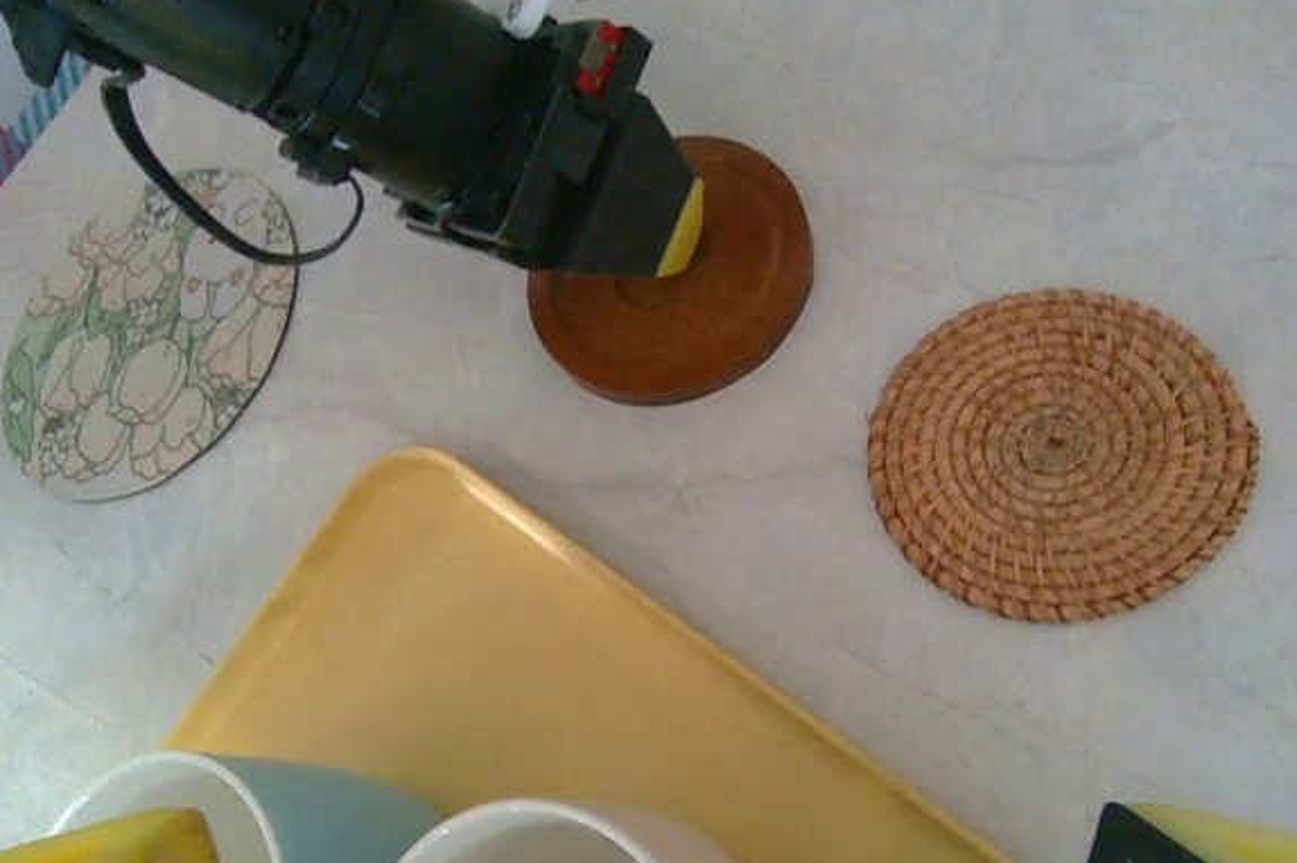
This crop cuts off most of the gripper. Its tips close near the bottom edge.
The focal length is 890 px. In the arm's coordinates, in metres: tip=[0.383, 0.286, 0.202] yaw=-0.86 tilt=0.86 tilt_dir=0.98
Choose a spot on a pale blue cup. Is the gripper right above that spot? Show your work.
Pale blue cup: pixel (312, 841)
Going straight down, the gripper lands at: (838, 848)
Gap right in the picture ≈ -0.115 m
Gap up in the picture ≈ 0.003 m
Picture right, in the arm's axes = (cos(yaw), sin(yaw)) = (cos(-0.86), sin(-0.86)) = (0.652, -0.758)
Picture up, in the arm's axes = (-sin(yaw), cos(yaw)) = (0.758, 0.652)
Move = gap right × picture right + gap up × picture up = -0.115 × (0.652, -0.758) + 0.003 × (0.758, 0.652) = (-0.073, 0.089) m
Target = tip + move = (0.383, 0.286) + (-0.073, 0.089) = (0.310, 0.375) m
Distance to move = √((-0.073)² + 0.089²) = 0.115 m
Lined up (within 0.02 m)? 0.115 ≥ 0.02, so no
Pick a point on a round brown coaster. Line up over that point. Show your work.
Round brown coaster: pixel (1065, 446)
Going straight down, the gripper lands at: (838, 848)
Gap right in the picture ≈ 0.078 m
Gap up in the picture ≈ 0.114 m
Picture right, in the arm's axes = (cos(yaw), sin(yaw)) = (cos(-0.86), sin(-0.86)) = (0.652, -0.758)
Picture up, in the arm's axes = (-sin(yaw), cos(yaw)) = (0.758, 0.652)
Move = gap right × picture right + gap up × picture up = 0.078 × (0.652, -0.758) + 0.114 × (0.758, 0.652) = (0.137, 0.015) m
Target = tip + move = (0.383, 0.286) + (0.137, 0.015) = (0.520, 0.301) m
Distance to move = √(0.137² + 0.015²) = 0.138 m
Lined up before moving (within 0.02 m)? 0.138 ≥ 0.02, so no
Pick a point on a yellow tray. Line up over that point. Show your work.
Yellow tray: pixel (448, 651)
Going straight down, the gripper lands at: (838, 848)
Gap right in the picture ≈ -0.132 m
Gap up in the picture ≈ 0.067 m
Picture right, in the arm's axes = (cos(yaw), sin(yaw)) = (cos(-0.86), sin(-0.86)) = (0.652, -0.758)
Picture up, in the arm's axes = (-sin(yaw), cos(yaw)) = (0.758, 0.652)
Move = gap right × picture right + gap up × picture up = -0.132 × (0.652, -0.758) + 0.067 × (0.758, 0.652) = (-0.035, 0.144) m
Target = tip + move = (0.383, 0.286) + (-0.035, 0.144) = (0.348, 0.430) m
Distance to move = √((-0.035)² + 0.144²) = 0.148 m
Lined up before moving (within 0.02 m)? 0.148 ≥ 0.02, so no
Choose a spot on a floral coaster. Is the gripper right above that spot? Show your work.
Floral coaster: pixel (150, 333)
Going straight down, the gripper lands at: (838, 848)
Gap right in the picture ≈ -0.309 m
Gap up in the picture ≈ 0.237 m
Picture right, in the arm's axes = (cos(yaw), sin(yaw)) = (cos(-0.86), sin(-0.86)) = (0.652, -0.758)
Picture up, in the arm's axes = (-sin(yaw), cos(yaw)) = (0.758, 0.652)
Move = gap right × picture right + gap up × picture up = -0.309 × (0.652, -0.758) + 0.237 × (0.758, 0.652) = (-0.022, 0.389) m
Target = tip + move = (0.383, 0.286) + (-0.022, 0.389) = (0.361, 0.675) m
Distance to move = √((-0.022)² + 0.389²) = 0.390 m
Lined up (within 0.02 m)? 0.390 ≥ 0.02, so no
